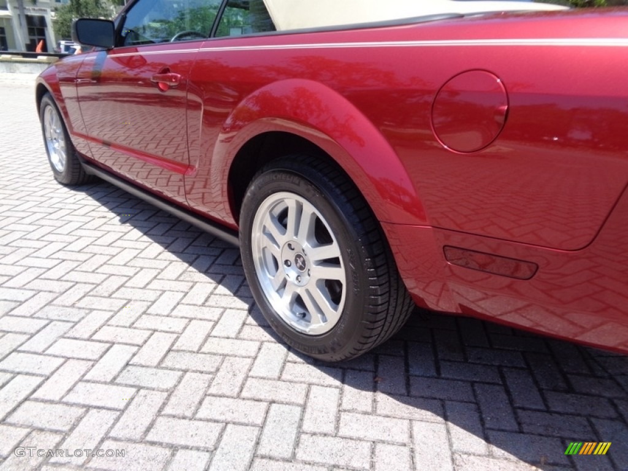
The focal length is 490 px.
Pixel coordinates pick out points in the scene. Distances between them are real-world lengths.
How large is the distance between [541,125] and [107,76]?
287 cm

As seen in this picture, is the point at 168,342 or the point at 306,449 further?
the point at 168,342

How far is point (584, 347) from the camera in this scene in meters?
2.36

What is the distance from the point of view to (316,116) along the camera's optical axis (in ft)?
5.87

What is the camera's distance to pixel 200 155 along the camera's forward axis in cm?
250

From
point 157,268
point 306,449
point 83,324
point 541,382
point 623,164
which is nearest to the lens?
point 623,164

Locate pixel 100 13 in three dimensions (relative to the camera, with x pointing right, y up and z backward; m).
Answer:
(-18.36, 19.15, -42.06)

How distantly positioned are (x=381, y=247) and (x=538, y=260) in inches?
22.1

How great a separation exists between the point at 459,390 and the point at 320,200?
0.99 m

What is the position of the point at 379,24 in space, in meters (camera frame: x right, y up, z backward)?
(0.23, 0.73, -1.70)

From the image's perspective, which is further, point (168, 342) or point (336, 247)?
point (168, 342)

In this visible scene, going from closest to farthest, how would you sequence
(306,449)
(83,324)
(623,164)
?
(623,164) → (306,449) → (83,324)

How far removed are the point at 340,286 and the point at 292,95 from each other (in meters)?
0.84

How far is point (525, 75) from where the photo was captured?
131 centimetres

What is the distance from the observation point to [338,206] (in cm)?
184

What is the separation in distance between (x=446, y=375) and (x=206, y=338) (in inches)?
44.8

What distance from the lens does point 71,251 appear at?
3.36 m

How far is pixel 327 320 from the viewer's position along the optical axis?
2096 millimetres

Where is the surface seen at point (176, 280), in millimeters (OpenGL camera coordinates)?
(-829, -273, -2955)

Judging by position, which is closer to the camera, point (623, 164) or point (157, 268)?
point (623, 164)

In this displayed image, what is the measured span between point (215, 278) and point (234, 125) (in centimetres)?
113

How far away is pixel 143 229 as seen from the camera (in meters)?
3.77

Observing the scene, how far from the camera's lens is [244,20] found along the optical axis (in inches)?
95.4
